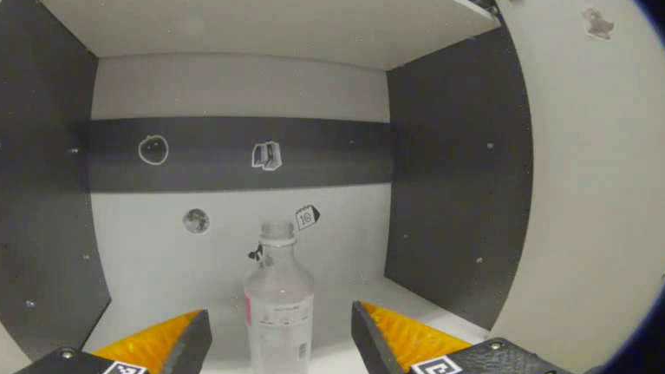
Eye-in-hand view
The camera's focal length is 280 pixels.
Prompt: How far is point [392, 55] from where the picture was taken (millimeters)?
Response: 405 mm

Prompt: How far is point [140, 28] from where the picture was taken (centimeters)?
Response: 22.7 cm

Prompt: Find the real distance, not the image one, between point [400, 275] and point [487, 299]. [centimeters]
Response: 20.2 cm

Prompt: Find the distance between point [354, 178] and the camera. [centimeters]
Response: 46.9 cm

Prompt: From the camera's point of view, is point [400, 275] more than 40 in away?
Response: no

